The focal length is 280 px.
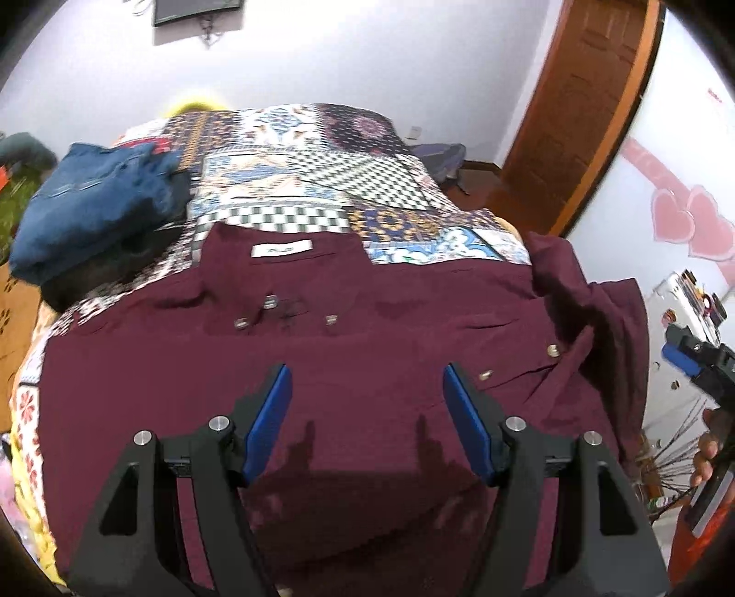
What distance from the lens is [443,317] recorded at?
274mm

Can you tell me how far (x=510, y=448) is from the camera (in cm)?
6.4

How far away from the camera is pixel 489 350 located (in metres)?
0.214

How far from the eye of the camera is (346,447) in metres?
0.171

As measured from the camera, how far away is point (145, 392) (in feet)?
0.550

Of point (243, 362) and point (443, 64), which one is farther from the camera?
point (443, 64)

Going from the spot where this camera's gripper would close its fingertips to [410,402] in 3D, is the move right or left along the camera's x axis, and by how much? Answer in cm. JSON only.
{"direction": "right", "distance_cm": 3.2}

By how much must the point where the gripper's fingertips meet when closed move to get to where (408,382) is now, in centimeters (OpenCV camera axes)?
(3.2, 3.1, 7.9)

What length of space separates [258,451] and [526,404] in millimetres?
175

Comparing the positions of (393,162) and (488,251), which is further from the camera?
(393,162)

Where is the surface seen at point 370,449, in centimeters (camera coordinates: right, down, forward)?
(0.2, 10.1, 16.9)

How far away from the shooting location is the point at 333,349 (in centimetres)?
24.3

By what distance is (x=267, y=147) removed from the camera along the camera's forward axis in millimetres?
490

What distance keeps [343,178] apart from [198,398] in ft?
1.379

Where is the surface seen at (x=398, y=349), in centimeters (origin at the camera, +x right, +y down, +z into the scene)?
(2.6, 4.5, 24.1)

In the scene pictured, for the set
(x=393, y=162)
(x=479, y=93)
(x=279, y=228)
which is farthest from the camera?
(x=479, y=93)

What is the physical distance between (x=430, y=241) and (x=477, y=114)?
1703 millimetres

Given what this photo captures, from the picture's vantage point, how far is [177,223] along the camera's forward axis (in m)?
0.287

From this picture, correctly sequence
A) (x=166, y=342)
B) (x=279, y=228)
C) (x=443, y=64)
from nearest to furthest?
(x=166, y=342) → (x=279, y=228) → (x=443, y=64)

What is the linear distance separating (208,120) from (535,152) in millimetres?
1953

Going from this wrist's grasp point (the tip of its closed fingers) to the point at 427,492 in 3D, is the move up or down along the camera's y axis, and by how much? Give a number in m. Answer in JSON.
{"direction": "down", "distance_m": 0.086}

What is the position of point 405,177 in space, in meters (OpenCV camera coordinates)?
(0.083, -0.263, 0.575)

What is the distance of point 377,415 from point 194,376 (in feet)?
0.493

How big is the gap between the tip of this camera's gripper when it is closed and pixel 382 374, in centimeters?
9.8

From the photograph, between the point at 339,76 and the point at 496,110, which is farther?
the point at 496,110

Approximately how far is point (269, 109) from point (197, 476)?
71.1cm

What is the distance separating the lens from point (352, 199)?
1.372 feet
